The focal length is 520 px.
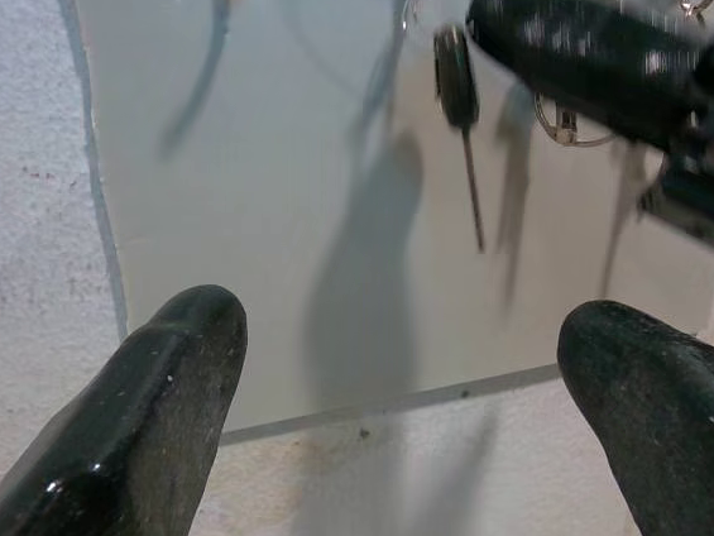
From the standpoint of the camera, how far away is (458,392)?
0.868 feet

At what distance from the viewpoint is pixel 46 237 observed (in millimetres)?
180

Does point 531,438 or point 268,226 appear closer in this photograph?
point 268,226

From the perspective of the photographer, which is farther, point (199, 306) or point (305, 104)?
point (305, 104)

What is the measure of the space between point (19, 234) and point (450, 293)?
0.560 ft

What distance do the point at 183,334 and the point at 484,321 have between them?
0.196 metres

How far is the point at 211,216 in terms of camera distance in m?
0.193

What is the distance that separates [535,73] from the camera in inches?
5.66

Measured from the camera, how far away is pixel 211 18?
0.172m

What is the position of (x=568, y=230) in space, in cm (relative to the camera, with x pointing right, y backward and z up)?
(10.1, -24.6, 1.8)

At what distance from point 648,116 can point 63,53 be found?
0.175 meters

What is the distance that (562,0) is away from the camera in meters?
0.136

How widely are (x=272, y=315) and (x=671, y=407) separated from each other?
16.4 cm

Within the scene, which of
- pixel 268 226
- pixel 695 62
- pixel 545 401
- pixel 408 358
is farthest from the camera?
pixel 545 401

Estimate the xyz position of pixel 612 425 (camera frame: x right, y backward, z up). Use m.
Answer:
(0.042, -0.083, -0.026)

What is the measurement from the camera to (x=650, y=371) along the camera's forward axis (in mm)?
74

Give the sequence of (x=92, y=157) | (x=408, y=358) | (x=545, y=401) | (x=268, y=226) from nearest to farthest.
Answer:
(x=92, y=157) → (x=268, y=226) → (x=408, y=358) → (x=545, y=401)

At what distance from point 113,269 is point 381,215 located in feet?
0.342

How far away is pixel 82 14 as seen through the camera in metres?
0.163

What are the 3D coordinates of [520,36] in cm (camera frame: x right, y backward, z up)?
(4.4, -13.9, 6.3)

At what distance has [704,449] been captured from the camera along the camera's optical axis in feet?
0.205

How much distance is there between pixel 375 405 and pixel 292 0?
17.7cm

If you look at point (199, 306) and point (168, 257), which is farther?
point (168, 257)
